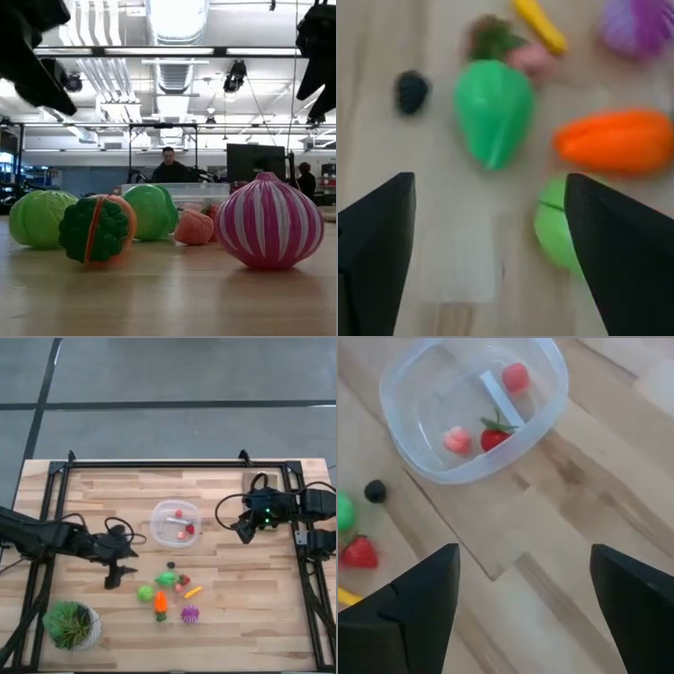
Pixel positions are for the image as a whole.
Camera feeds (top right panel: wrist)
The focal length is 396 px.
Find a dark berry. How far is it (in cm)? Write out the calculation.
Location: (413, 91)
Endpoints: (413, 70), (413, 115)
Apparent size = 115 - 70 = 45 px
Actual size ≈ 2.9 cm
Distance from the camera = focal length × actual size / apparent size = 396 × 2.9 / 45 = 25.5 cm
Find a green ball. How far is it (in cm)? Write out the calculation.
Location: (557, 239)
Endpoints: (547, 186), (560, 267)
Apparent size = √((560 - 547)² + (267 - 186)²) = 82 px
Actual size ≈ 4.4 cm
Distance from the camera = focal length × actual size / apparent size = 396 × 4.4 / 82 = 21.2 cm
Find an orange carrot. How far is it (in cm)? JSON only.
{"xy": [629, 142], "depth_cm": 22.5}
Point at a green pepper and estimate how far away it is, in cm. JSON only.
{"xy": [494, 111], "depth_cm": 22.1}
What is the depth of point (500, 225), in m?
0.23
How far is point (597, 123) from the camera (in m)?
0.23
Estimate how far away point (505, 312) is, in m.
0.21
